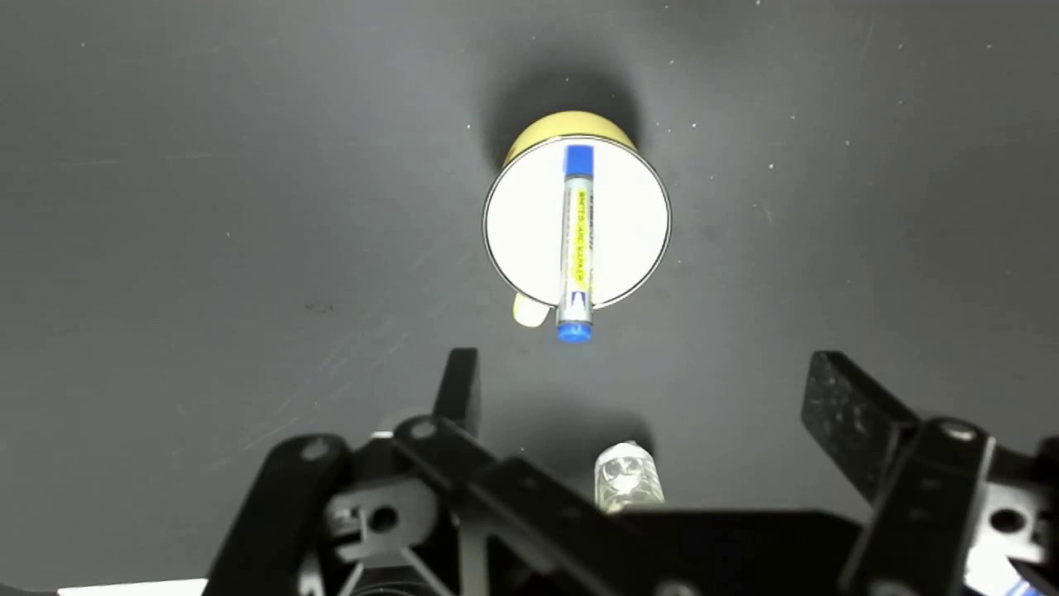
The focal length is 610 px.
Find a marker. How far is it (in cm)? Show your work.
Location: (578, 240)
Edges: (573, 342), (581, 146)
Apparent size = √((581 - 573)² + (342 - 146)²) = 196 px
Physical size ≈ 9.5 cm
Distance from the camera = focal length × physical size / apparent size = 610 × 9.5 / 196 = 29.6 cm
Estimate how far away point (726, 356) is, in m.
0.447
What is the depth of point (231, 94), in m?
0.366
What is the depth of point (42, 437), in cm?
49.7
